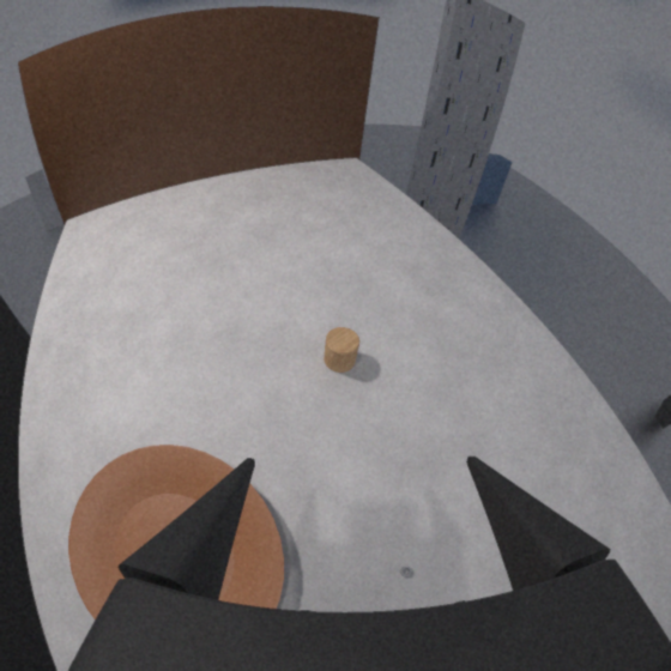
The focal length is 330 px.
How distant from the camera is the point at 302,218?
0.59 metres

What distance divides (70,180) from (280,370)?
67.9 cm

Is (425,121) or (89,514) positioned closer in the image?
(89,514)

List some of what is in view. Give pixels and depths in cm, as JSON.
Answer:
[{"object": "plate", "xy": [150, 505], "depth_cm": 25.8}, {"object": "cylinder", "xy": [340, 349], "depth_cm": 35.7}]

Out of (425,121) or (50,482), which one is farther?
(425,121)

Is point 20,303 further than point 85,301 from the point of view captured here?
Yes

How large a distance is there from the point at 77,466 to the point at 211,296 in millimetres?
292

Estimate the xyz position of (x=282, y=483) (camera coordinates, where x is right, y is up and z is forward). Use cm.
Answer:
(-5.2, -14.4, 29.6)

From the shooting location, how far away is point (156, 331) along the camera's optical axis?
397mm

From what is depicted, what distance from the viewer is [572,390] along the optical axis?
1.291ft

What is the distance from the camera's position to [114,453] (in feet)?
0.94

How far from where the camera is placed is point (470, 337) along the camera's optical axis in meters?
0.44

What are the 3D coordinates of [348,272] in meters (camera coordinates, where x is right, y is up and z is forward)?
(0.019, 0.097, 0.502)

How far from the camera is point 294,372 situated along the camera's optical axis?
379 millimetres

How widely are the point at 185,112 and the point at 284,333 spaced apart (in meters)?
0.57

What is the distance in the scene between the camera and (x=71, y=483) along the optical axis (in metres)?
0.25

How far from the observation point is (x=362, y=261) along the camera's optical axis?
0.52m

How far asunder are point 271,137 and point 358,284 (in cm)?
49.5
